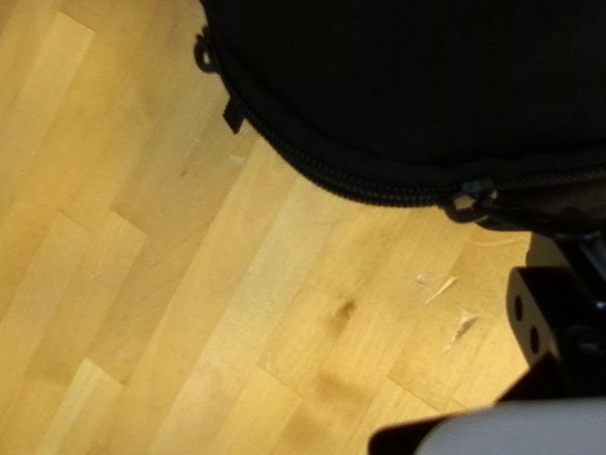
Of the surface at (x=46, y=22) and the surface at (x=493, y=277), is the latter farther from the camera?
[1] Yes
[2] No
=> 2
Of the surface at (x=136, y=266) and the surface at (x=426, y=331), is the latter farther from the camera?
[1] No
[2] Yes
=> 1
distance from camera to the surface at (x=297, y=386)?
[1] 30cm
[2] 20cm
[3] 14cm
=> 1
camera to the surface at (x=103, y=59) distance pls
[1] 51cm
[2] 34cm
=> 2
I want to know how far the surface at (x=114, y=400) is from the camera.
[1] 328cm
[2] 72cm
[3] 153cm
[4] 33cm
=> 4
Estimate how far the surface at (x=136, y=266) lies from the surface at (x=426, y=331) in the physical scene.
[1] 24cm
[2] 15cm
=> 2
